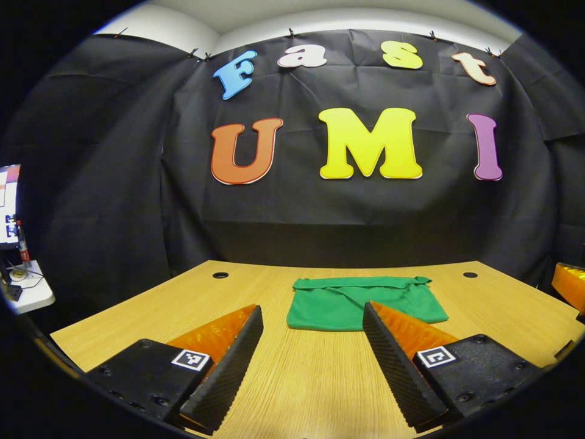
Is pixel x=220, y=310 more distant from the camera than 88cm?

No.

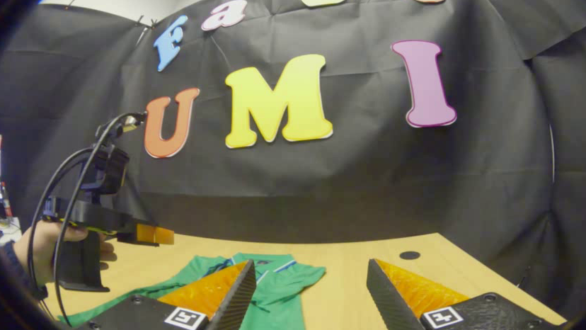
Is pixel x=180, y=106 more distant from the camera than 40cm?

Yes.

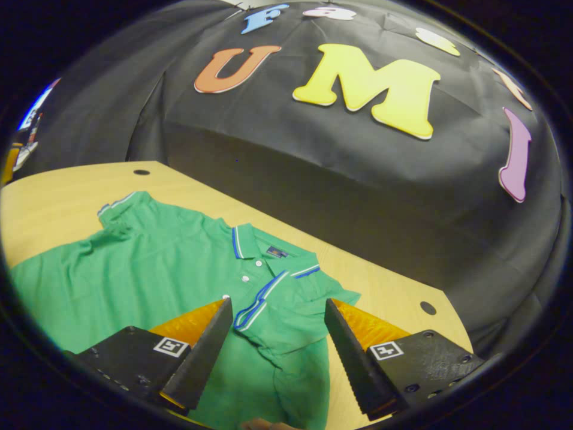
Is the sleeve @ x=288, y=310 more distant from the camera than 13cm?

Yes.

